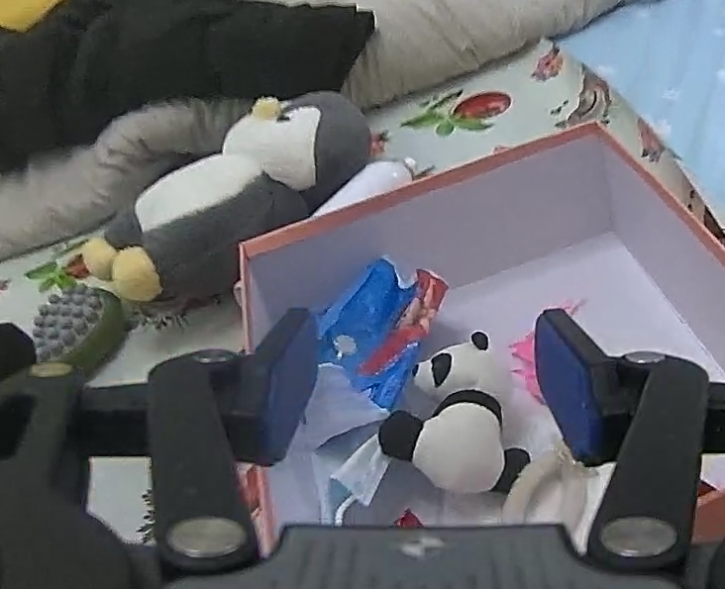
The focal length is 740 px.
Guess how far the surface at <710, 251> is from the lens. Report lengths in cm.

43.3

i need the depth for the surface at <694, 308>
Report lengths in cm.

49.7

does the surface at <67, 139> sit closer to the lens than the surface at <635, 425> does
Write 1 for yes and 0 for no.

0

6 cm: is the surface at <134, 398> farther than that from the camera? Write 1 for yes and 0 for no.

1

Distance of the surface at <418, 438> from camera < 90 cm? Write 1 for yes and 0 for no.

1

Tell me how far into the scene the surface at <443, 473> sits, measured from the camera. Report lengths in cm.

45.1

